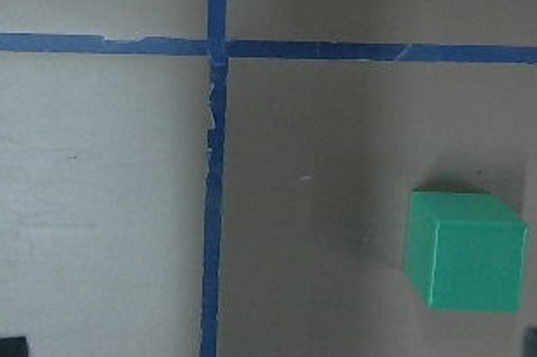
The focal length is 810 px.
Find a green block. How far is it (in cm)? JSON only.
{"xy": [468, 241], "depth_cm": 41.8}
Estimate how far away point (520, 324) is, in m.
0.481
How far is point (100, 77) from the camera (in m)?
0.450
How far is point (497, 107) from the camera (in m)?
0.459
